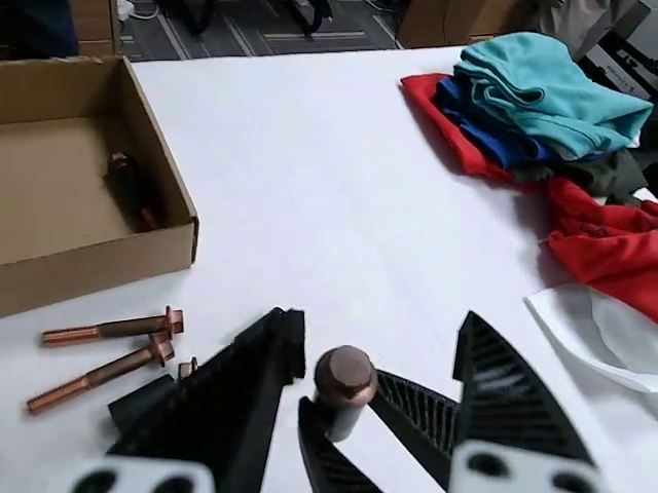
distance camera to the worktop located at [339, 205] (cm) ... 38.3
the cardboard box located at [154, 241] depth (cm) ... 26.9
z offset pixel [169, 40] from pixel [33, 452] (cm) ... 131.1
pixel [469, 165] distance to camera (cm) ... 43.5
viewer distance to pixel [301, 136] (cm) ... 41.5
